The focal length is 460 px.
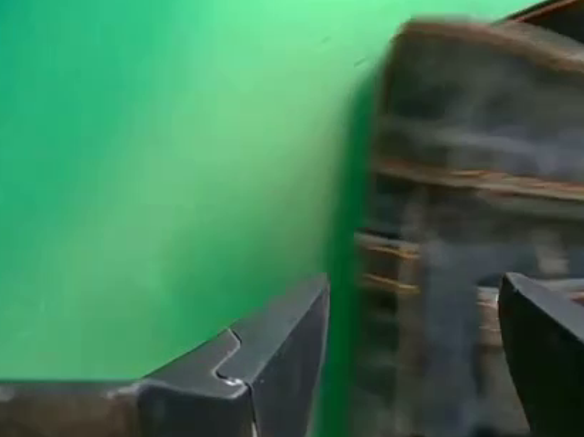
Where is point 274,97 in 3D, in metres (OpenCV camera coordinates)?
(-0.005, -0.038, 0.147)

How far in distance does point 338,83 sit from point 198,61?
0.144 ft

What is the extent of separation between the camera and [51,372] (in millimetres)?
134

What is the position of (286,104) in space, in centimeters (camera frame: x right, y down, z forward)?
(-0.1, -3.6, 14.7)

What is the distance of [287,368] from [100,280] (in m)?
0.083

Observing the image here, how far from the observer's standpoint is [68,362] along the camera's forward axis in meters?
0.135

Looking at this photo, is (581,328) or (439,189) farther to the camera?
(439,189)

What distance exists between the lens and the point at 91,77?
139 millimetres

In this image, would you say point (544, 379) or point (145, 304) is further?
point (145, 304)

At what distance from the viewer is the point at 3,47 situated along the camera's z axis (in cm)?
13.6

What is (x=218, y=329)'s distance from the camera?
0.461 feet

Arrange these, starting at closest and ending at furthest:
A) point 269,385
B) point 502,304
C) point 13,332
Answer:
point 269,385 → point 502,304 → point 13,332

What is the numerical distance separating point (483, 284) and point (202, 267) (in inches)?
3.47

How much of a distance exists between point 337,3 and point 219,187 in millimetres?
72

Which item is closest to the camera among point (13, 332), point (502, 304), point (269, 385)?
point (269, 385)

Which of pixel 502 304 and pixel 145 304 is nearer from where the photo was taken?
pixel 502 304

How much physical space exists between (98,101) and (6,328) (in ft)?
0.217

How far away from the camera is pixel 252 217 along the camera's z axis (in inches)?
5.70

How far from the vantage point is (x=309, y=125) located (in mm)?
148

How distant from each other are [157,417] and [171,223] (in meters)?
0.105

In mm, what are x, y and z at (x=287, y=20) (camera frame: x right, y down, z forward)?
(-1, -63, 148)

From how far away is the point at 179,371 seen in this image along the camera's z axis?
0.212 ft

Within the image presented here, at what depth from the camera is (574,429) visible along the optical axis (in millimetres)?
66
